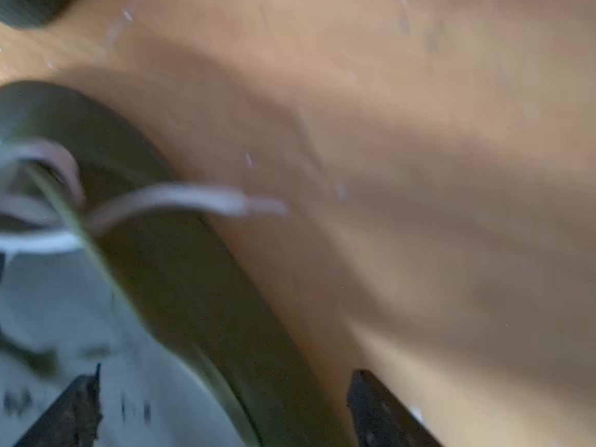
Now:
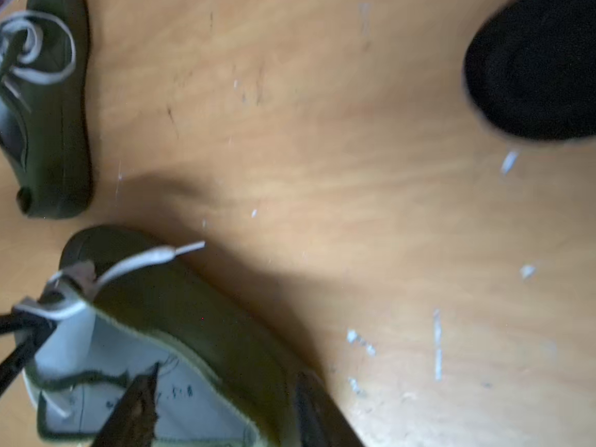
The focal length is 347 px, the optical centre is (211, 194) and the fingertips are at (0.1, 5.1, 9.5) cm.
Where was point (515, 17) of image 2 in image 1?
out of view
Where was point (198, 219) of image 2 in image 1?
[240, 149]
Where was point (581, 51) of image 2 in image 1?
out of view
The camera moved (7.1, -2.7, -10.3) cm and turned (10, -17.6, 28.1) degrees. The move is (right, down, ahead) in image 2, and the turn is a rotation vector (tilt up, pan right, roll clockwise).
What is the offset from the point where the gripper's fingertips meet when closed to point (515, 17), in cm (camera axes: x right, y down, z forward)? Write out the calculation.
Same point in image 1: out of view, so can't triangulate
Estimated depth ≈ 15.0 cm
Right of the camera ≈ 13.1 cm
Down from the camera ≈ -7.1 cm
Offset = (right, down, depth) - fingertips = (13.1, -7.1, 15.0) - (0.1, 5.1, 9.5) = (13.0, -12.2, 5.5) cm
If I closed now, would that point be between the fingertips? no
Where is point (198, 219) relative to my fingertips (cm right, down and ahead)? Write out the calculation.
Same point in image 1: (240, 149)
Lens distortion: small
Without the rotation = (240, 149) rotated by (-10, 17.6, -28.1) degrees = (337, 171)
Parallax in x = 337 - 198 = 139 px
Pixels from centre = 337 - 211 = 126 px
Depth = (focal length * move right - pixels from centre * move ahead) / parallax = (347 * 7.1 - 126 * (-10.3)) / 139 = (2463.7 - (-1297.8)) / 139 = 3761.5 / 139 = 27.1 cm
Right of the camera ≈ -1.1 cm
Down from the camera ≈ 1.8 cm
Offset = (right, down, depth) - fingertips = (-1.1, 1.8, 27.1) - (0.1, 5.1, 9.5) = (-1.2, -3.3, 17.6) cm
If I closed now, would that point be between the fingertips? no
